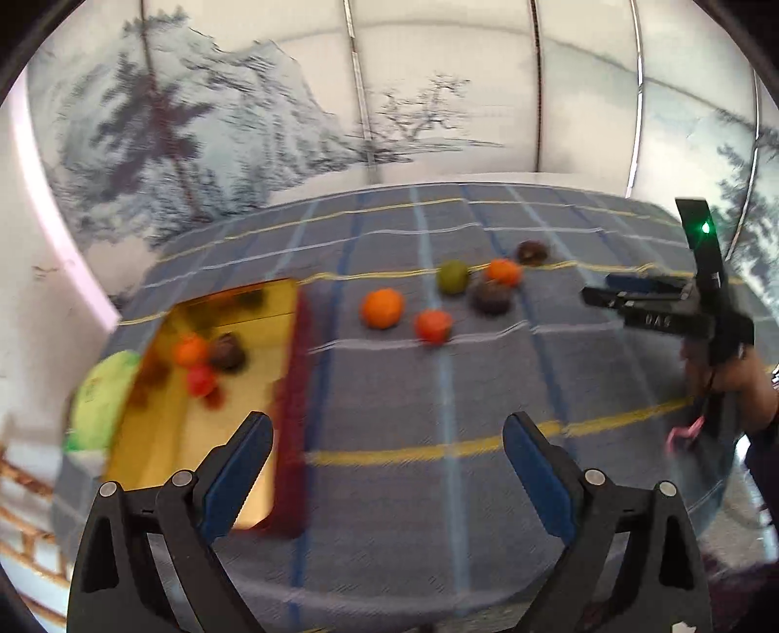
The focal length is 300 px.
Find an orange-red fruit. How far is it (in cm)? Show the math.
Location: (434, 324)
Opposite edges: (415, 327), (452, 327)
Apparent span = 452 − 415 = 37 px
True span ≈ 3.2 cm
Distance from the camera = focal length × true span / apparent span = 300 × 3.2 / 37 = 25.9 cm
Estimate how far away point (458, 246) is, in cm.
38.8
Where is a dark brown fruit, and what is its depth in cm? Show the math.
Location: (491, 297)
Opposite edges: (473, 289), (510, 307)
Apparent span = √((510 − 473)² + (307 − 289)²) = 41 px
True span ≈ 4.0 cm
Distance from the camera = focal length × true span / apparent span = 300 × 4.0 / 41 = 29.3 cm
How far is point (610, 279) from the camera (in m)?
0.264
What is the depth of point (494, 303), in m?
0.276
